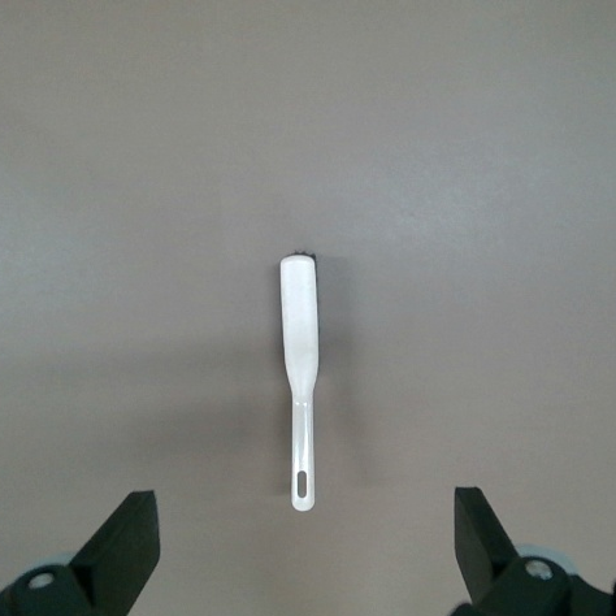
forward distance from the fingertips along the gripper's axis to the handle = 0.382 meters
the brush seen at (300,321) side relative to gripper (left/right) = left
the handle left or right of hand = left
forward gap from the fingertips along the gripper's axis to the brush = 0.405 meters
